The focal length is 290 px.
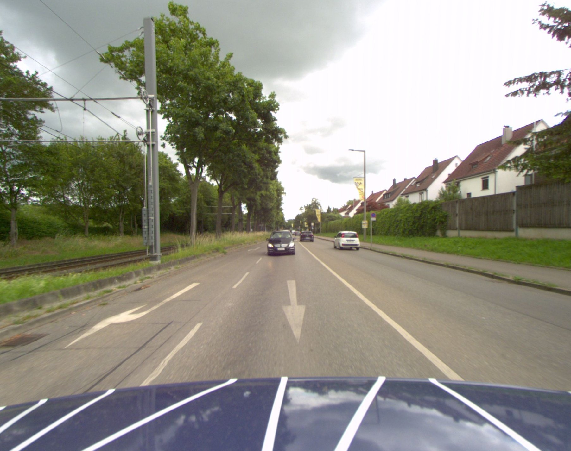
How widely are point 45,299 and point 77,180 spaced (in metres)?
27.7

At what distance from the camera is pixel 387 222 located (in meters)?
32.2

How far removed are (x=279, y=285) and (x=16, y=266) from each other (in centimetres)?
1586

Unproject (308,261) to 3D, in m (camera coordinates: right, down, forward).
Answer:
(1.27, 2.02, 15.81)

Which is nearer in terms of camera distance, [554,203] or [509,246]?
[554,203]

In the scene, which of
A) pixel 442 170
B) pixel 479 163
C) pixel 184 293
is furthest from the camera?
pixel 442 170

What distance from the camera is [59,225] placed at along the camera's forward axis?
25.6 meters

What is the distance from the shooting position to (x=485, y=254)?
1417 centimetres

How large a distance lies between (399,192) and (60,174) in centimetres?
5751

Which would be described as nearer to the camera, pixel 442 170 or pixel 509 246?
pixel 509 246

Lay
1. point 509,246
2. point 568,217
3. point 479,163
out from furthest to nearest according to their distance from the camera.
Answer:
point 479,163 > point 509,246 > point 568,217

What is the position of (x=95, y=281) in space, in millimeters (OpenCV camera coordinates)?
(-5320, 1575, 8025)

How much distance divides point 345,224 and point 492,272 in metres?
43.1

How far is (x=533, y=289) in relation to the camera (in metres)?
7.82

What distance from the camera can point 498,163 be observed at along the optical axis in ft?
104

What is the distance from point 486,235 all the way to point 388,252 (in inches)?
241

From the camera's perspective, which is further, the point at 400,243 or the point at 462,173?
the point at 462,173

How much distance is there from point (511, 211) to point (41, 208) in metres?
35.6

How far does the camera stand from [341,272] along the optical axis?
1139 centimetres

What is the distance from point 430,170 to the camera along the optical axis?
52738 millimetres

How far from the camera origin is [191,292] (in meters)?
8.15

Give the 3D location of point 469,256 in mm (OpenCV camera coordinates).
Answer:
(9404, 1615, 14680)

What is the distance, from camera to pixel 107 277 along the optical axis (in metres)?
9.23
